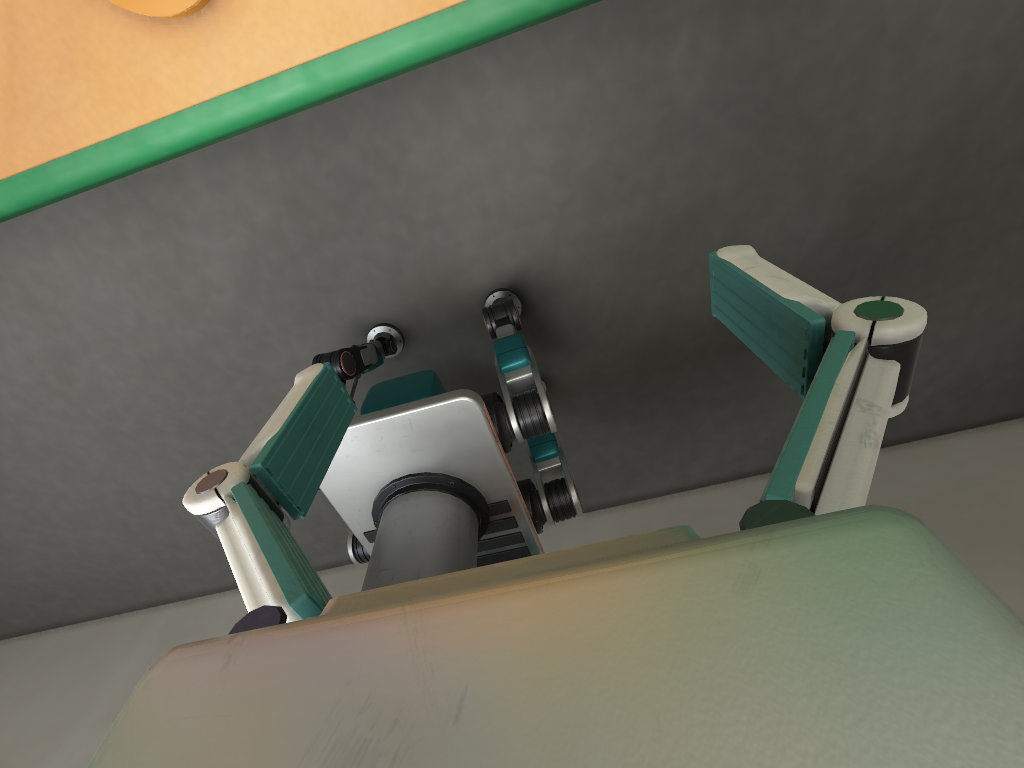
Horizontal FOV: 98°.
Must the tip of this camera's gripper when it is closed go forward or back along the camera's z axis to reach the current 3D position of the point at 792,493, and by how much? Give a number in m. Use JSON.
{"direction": "back", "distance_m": 0.100}

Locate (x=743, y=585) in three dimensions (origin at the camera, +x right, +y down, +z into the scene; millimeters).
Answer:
(23, 20, 45)

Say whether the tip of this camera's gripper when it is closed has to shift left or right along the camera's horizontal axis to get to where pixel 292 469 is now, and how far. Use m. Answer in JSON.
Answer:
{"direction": "left", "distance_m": 0.069}

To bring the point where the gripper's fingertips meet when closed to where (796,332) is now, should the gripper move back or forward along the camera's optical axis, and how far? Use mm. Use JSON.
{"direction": "back", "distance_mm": 59}

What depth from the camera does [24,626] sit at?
1.88 m

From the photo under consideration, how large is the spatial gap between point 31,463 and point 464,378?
1.40 metres

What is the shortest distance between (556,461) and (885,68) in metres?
1.03

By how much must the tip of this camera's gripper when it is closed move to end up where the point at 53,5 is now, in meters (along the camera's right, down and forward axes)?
(-0.278, -0.210, 0.098)

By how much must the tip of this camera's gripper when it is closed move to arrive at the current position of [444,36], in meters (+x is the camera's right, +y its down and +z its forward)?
(-0.045, -0.203, 0.113)

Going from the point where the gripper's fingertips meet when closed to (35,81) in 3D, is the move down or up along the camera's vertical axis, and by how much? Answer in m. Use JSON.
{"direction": "up", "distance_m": 0.177}

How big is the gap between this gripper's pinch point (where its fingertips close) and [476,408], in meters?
0.48

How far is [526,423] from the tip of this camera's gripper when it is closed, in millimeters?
568

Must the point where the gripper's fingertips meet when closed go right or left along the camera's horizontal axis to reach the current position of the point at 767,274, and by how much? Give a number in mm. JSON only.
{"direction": "right", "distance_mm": 72}

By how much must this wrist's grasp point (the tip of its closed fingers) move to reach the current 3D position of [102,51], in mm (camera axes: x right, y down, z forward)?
(-259, -191, 110)

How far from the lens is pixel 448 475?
0.71 metres

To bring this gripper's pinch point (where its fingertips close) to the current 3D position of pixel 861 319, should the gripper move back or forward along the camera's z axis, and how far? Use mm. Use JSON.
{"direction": "back", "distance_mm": 71}

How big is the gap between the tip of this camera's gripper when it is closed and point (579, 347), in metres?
1.07

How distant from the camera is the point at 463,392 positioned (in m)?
0.64

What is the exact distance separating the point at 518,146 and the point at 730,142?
45.7 centimetres

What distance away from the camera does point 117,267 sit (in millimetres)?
1074
